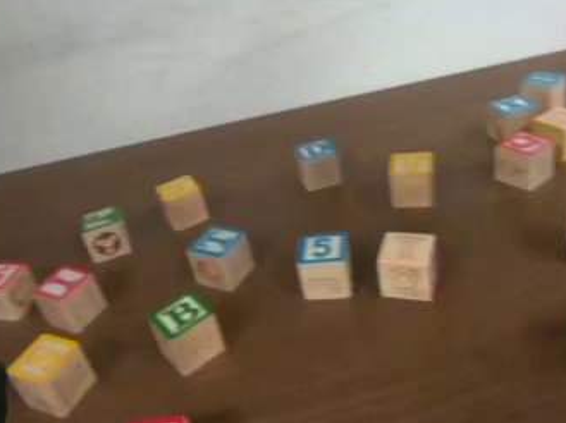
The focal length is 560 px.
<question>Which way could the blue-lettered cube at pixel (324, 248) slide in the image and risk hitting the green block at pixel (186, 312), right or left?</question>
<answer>left</answer>
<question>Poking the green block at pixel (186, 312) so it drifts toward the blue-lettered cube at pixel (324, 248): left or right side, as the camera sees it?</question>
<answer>left</answer>
